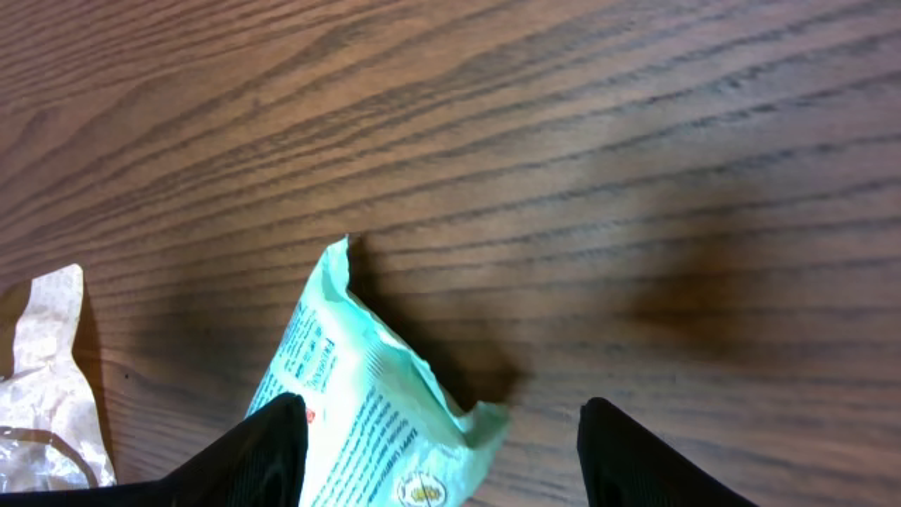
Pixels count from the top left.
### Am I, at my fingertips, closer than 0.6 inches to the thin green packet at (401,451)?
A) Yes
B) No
B) No

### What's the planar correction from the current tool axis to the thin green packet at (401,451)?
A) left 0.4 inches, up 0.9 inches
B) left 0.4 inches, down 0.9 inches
B) left 0.4 inches, down 0.9 inches

